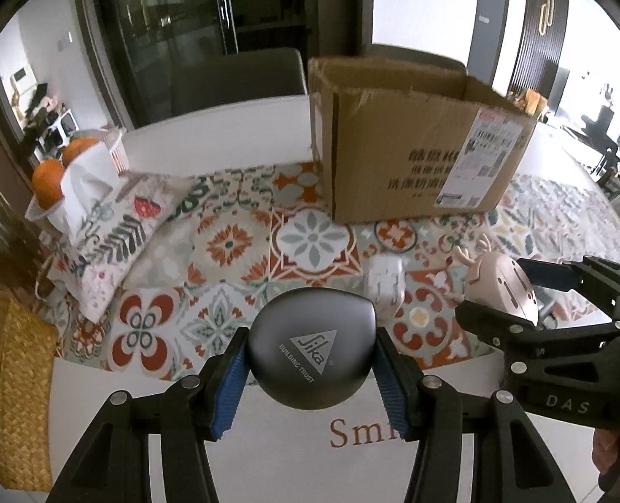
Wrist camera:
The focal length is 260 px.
1. which is deeper pixel (387, 124) or the rounded dark grey case at (311, 348)
Answer in JSON.
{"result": "pixel (387, 124)"}
2. Is it pixel (369, 306) or pixel (219, 424) that's closer to the camera? Answer in JSON.
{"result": "pixel (219, 424)"}
3. Can you tell how far pixel (496, 362) is from the camera, in centimetres? Round it. Answer in JSON.
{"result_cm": 19}
4. Estimate how far from the lens pixel (308, 490) is. (Unit: centimetres) Round it. Answer in JSON.
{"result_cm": 14}
5. Range to pixel (402, 455), in centimetres? Round it. Answer in JSON.
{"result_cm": 15}
6. distance the rounded dark grey case at (311, 348) and pixel (387, 124)
(Unit: centimetres) Round it. Answer in JSON.
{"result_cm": 18}
7. What distance separates pixel (521, 353) from the camera, in centimetres? Round it. Answer in JSON.
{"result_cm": 8}
